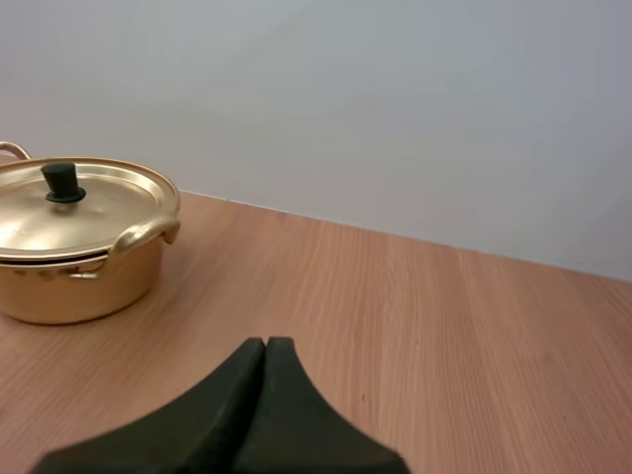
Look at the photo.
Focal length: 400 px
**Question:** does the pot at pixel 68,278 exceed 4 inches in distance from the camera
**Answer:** Yes.

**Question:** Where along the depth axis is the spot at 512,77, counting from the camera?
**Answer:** About 15.5 inches.

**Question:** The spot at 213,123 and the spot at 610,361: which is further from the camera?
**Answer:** The spot at 213,123.

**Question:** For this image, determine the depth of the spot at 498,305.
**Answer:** About 15.6 inches.

